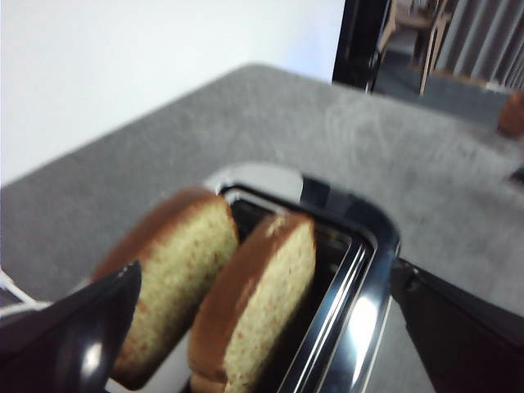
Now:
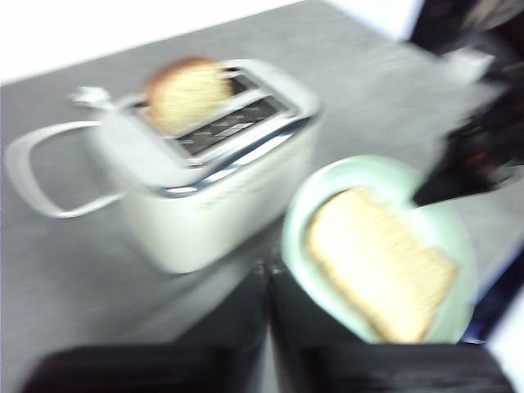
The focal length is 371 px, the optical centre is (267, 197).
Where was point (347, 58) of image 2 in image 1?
[309, 122]
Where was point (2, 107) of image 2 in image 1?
out of view
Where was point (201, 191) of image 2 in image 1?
out of view
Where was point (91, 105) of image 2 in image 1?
out of view
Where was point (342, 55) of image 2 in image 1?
[301, 120]
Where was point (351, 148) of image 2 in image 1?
hidden
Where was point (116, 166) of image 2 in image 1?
out of view
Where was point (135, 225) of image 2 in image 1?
out of view
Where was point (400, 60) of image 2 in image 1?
[364, 111]
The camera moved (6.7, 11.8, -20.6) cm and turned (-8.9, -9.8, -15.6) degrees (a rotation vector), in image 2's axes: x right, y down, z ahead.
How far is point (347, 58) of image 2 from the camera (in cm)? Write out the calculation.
In image 1: (309, 122)
Lens distortion: small
With the camera's turn undone = (309, 122) rotated by (8.9, 9.8, 15.6) degrees = (407, 80)
Shift in x = 407 - 347 = 60 px
Pixels from centre = 407 - 267 = 140 px
Depth = (focal length · move right - pixels from centre · move ahead) / shift = (371 · 6.7 - 140 · (-20.6)) / 60 = (2485.7 - (-2884)) / 60 = 5369.7 / 60 = 89.5 cm
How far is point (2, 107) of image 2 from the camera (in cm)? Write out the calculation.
In image 1: out of view, so can't triangulate
Depth ≈ 65.5 cm
